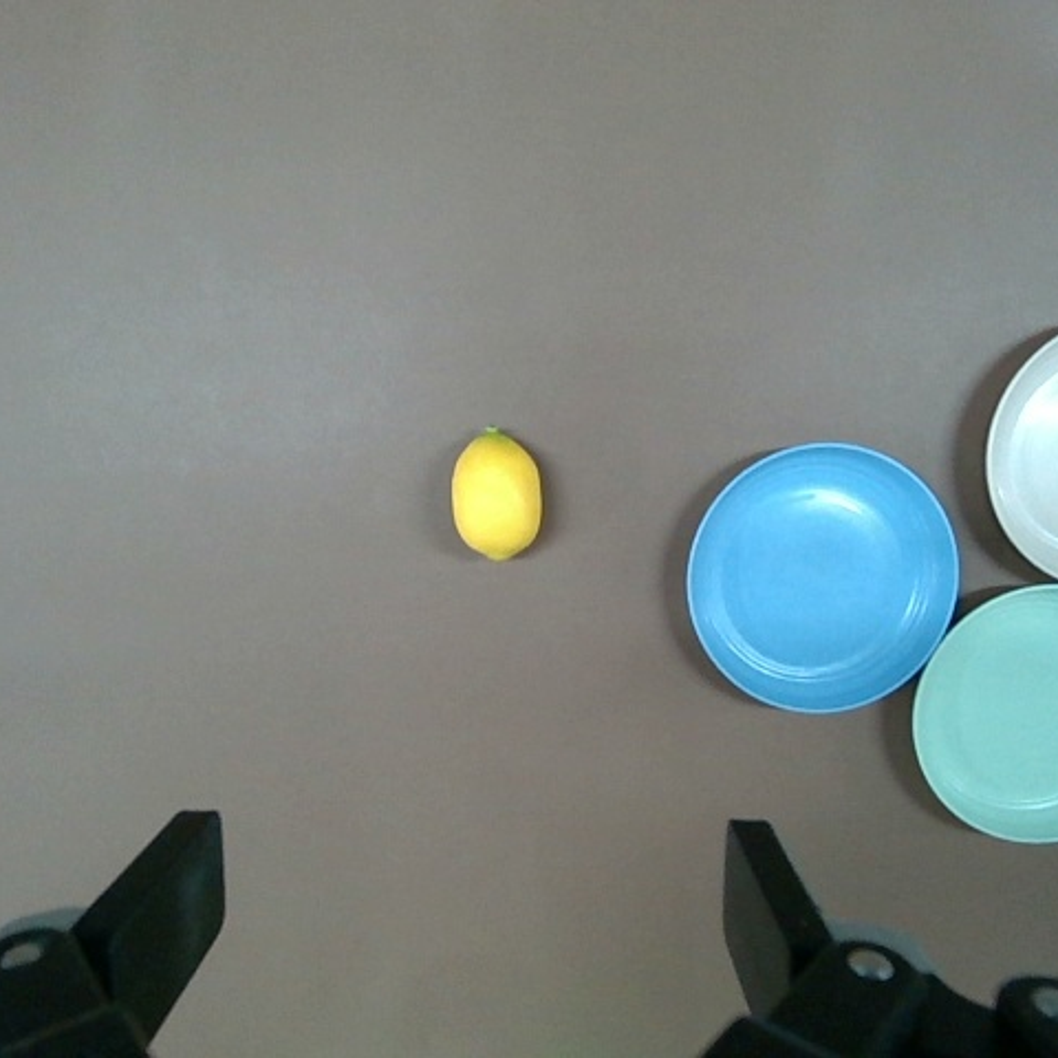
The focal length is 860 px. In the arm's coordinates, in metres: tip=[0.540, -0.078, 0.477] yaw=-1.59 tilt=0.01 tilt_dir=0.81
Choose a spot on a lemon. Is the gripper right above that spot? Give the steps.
Lemon: pixel (494, 472)
Spot straight below the gripper: (522, 570)
Error right in the picture ≈ -0.017 m
Error up in the picture ≈ 0.074 m
Picture right, in the arm's axes = (cos(yaw), sin(yaw)) = (cos(-1.59), sin(-1.59)) = (-0.019, -1.000)
Picture up, in the arm's axes = (-sin(yaw), cos(yaw)) = (1.000, -0.019)
Move = error right × picture right + error up × picture up = -0.017 × (-0.019, -1.000) + 0.074 × (1.000, -0.019) = (0.074, 0.016) m
Target = tip + move = (0.540, -0.078) + (0.074, 0.016) = (0.614, -0.062) m
Length of the move = √(0.074² + 0.016²) = 0.076 m
Lined up (within 0.02 m)? 0.076 ≥ 0.02, so no
